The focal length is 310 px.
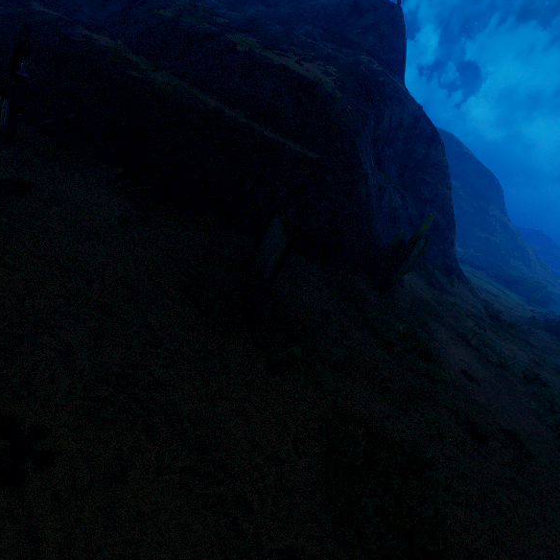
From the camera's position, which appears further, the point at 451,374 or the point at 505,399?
the point at 505,399

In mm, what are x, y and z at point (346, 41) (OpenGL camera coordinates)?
(6225, 22133, -27632)

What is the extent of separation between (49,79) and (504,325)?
29.7m

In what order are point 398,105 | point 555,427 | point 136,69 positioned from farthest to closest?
point 398,105 > point 136,69 > point 555,427

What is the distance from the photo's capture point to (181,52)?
50.6 feet

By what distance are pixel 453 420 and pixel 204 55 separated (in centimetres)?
1768

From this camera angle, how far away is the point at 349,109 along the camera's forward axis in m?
17.6

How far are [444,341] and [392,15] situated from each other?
3355 centimetres

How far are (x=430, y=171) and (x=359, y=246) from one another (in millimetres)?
19600

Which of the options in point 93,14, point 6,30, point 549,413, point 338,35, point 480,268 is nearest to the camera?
point 549,413

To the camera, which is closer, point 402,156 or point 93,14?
point 93,14

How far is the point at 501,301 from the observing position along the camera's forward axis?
37.5 meters

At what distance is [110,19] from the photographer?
19921mm

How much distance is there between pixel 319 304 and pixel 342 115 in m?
11.2

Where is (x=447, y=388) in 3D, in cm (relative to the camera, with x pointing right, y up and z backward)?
(485, -312, -887)

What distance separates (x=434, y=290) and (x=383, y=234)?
6.45 meters

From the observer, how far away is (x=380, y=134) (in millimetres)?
23654

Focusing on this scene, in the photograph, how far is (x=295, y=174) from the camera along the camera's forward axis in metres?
12.7

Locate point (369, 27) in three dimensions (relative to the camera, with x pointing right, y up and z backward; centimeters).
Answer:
(880, 2470, -2900)

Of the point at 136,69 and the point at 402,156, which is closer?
the point at 136,69

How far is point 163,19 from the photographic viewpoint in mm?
16732

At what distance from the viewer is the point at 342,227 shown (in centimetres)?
1405

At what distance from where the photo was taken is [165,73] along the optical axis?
12022 millimetres
